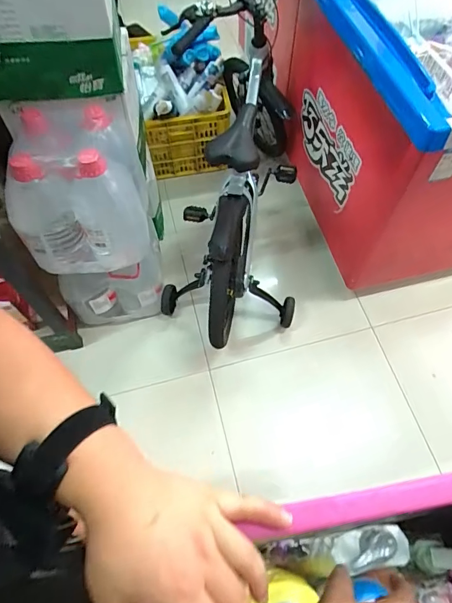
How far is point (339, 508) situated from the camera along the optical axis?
0.34 meters

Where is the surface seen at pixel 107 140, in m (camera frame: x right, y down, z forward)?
(-0.293, -0.399, 0.976)

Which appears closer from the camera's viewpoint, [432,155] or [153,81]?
[432,155]

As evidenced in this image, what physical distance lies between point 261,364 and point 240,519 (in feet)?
3.48

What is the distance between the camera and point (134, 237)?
108.9 cm

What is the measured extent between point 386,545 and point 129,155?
1.00m

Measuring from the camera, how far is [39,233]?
3.205ft

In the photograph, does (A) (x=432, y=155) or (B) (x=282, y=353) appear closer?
(A) (x=432, y=155)

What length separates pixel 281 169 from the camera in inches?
54.41

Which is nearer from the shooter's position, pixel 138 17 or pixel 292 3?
pixel 292 3

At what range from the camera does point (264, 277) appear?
63.37 inches

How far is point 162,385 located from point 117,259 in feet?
1.52

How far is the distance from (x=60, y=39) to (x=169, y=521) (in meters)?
0.92

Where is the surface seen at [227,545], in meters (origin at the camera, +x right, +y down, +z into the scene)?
(0.002, 0.182, 0.314)

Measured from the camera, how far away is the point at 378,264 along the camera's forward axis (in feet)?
4.16

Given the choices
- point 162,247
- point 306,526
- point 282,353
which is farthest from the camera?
point 162,247

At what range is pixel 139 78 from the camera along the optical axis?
5.069 feet

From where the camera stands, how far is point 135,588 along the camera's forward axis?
0.916ft

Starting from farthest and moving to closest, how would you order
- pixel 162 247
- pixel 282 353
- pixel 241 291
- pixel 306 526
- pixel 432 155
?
1. pixel 162 247
2. pixel 282 353
3. pixel 241 291
4. pixel 432 155
5. pixel 306 526

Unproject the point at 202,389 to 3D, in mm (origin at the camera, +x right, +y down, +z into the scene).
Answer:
(-76, 287, 1356)

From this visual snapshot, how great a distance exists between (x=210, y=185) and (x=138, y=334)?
73.5 cm

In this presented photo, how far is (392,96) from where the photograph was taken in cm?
121.1

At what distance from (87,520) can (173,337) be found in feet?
3.77
